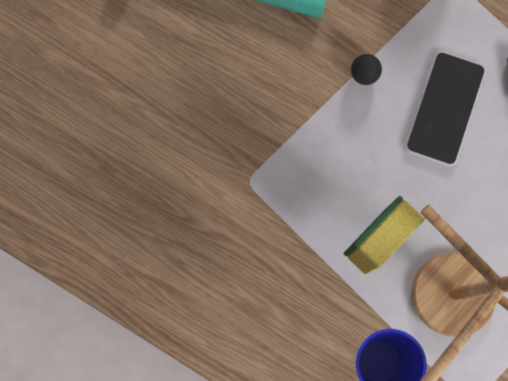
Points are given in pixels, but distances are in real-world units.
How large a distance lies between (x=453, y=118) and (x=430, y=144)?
46 mm

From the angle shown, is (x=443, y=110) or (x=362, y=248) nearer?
(x=362, y=248)

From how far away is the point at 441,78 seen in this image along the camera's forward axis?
1.077 m

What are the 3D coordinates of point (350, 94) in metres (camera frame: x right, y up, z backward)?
(0.125, 0.125, -1.083)

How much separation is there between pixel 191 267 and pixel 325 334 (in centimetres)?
18.6

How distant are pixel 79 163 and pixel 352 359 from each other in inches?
16.72

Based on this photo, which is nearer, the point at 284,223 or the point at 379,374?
the point at 379,374

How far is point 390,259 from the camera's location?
1.046 meters

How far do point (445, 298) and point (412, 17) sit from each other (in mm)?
371

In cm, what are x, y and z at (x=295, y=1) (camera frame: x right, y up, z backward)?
(5.4, 24.4, -107.9)

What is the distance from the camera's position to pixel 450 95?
3.522 feet

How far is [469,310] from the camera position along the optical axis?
1022 millimetres

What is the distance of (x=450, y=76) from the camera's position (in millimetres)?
1078

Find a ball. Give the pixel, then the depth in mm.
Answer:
[366, 69], 1048 mm

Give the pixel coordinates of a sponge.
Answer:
(384, 236)

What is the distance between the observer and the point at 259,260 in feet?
3.436

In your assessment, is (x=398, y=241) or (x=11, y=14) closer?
(x=398, y=241)

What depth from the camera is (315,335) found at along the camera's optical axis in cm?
103.2

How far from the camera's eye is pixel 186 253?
1049 mm
